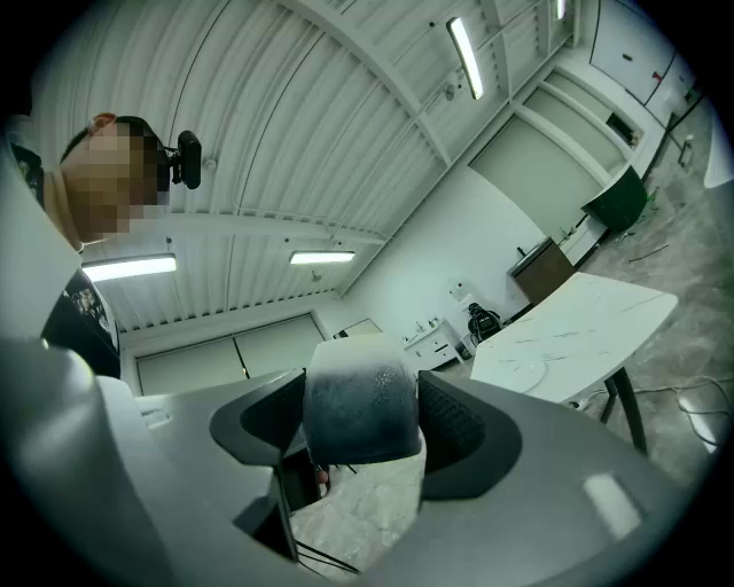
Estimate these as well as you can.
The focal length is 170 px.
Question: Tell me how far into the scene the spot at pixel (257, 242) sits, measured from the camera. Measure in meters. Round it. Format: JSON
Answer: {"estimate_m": 2.02}

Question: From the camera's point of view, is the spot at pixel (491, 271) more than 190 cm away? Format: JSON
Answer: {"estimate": true}

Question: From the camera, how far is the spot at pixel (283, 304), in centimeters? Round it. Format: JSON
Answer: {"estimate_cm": 363}

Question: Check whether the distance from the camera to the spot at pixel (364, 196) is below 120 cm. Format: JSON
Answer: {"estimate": false}

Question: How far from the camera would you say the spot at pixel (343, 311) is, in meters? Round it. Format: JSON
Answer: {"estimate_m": 4.56}

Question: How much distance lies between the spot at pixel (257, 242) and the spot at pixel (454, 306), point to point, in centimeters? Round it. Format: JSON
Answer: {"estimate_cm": 340}

